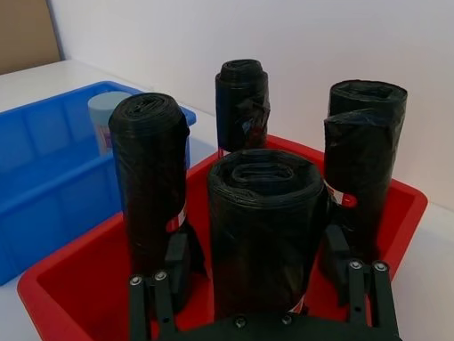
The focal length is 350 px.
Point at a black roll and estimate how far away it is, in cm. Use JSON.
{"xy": [270, 200], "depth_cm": 13.0}
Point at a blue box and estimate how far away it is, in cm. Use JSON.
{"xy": [40, 149], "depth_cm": 42.5}
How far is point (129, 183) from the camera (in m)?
0.195
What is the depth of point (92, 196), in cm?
32.0
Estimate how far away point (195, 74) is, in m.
0.546
